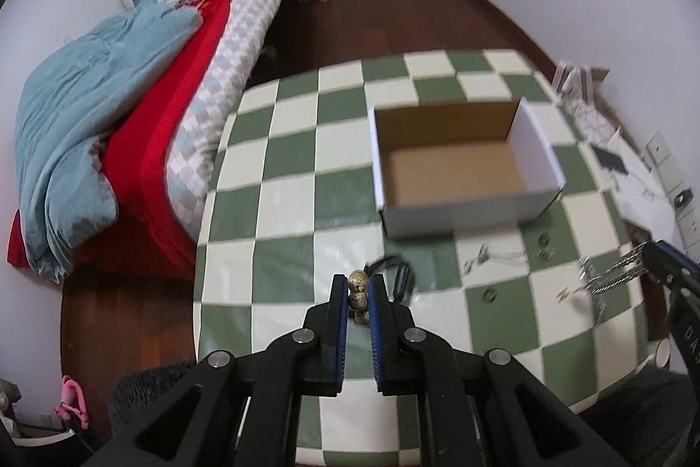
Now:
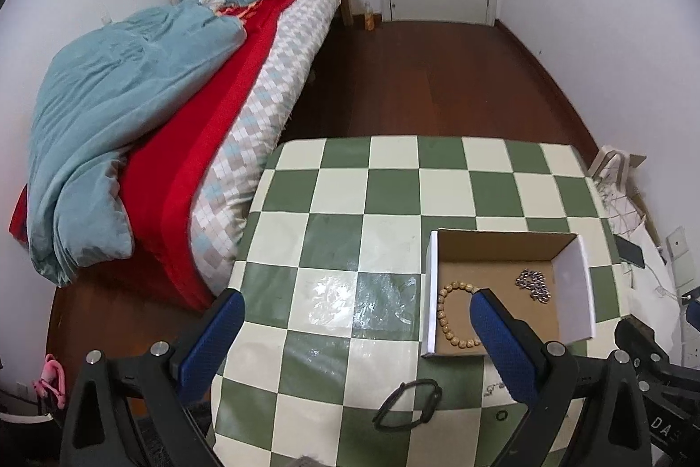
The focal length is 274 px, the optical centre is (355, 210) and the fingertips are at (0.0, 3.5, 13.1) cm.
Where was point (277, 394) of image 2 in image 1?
[251, 306]
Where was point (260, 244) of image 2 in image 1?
[227, 174]
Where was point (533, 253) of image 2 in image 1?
[483, 130]
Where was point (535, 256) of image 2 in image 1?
[487, 135]
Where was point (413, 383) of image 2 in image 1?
[380, 262]
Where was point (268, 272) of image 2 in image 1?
[235, 195]
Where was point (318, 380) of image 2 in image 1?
[287, 281]
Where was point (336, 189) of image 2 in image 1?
[290, 115]
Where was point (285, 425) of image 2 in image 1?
[261, 337]
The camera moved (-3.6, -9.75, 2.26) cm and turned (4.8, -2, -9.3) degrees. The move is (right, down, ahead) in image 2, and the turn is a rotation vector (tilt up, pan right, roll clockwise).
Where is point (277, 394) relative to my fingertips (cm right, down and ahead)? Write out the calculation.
Same point in image 1: (251, 306)
Lens distortion: too large to triangulate
Estimated depth ≈ 24.8 cm
Right of the camera ≈ -8.7 cm
Down from the camera ≈ 20.7 cm
From the fingertips = (right, down, depth) − fingertips = (-8.7, 20.7, 24.8) − (0.0, 3.5, 13.1) = (-8.7, 17.2, 11.7) cm
If I closed now, would that point be between the fingertips? no
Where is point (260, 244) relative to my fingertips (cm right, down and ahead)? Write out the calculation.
Same point in image 1: (227, 174)
Lens distortion: too large to triangulate
Estimated depth ≈ 35.7 cm
Right of the camera ≈ -13.0 cm
Down from the camera ≈ 4.7 cm
From the fingertips = (right, down, depth) − fingertips = (-13.0, 4.7, 35.7) − (0.0, 3.5, 13.1) = (-13.0, 1.2, 22.6) cm
If I closed now, would that point be between the fingertips? no
